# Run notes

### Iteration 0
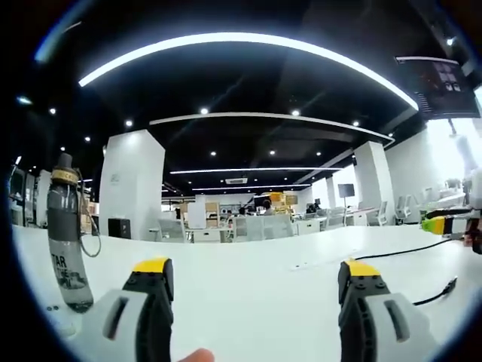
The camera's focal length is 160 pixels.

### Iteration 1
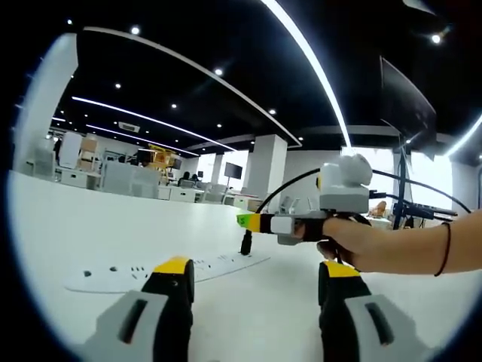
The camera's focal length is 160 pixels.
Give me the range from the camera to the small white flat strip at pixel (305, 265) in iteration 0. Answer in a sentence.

Seen from the camera, the small white flat strip at pixel (305, 265) in iteration 0 lies at a depth of 1.4 feet.

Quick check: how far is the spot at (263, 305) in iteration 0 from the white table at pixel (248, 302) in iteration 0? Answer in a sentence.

A string stretched from the spot at (263, 305) in iteration 0 to the white table at pixel (248, 302) in iteration 0 would measure 0.1 feet.

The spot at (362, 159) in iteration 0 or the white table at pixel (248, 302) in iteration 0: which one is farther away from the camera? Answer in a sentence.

Of the spot at (362, 159) in iteration 0 and the white table at pixel (248, 302) in iteration 0, the one sitting further away is the spot at (362, 159) in iteration 0.

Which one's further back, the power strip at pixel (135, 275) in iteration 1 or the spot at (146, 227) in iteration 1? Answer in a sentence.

Given the power strip at pixel (135, 275) in iteration 1 and the spot at (146, 227) in iteration 1, the farther one from the lens is the spot at (146, 227) in iteration 1.

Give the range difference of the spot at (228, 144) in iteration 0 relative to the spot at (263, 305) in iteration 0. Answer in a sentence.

The spot at (228, 144) in iteration 0 is farther from the camera than the spot at (263, 305) in iteration 0 by 12.9 feet.

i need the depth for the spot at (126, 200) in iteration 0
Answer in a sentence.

The spot at (126, 200) in iteration 0 sits 6.6 feet from the camera.

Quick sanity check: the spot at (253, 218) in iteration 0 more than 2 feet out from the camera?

Yes

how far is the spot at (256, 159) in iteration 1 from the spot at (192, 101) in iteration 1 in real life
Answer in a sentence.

The actual distance between the spot at (192, 101) in iteration 1 and the spot at (256, 159) in iteration 1 is close to 7.9 feet.

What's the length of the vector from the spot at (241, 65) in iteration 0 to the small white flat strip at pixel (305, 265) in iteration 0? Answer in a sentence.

The straight-line distance between the spot at (241, 65) in iteration 0 and the small white flat strip at pixel (305, 265) in iteration 0 is 8.3 feet.

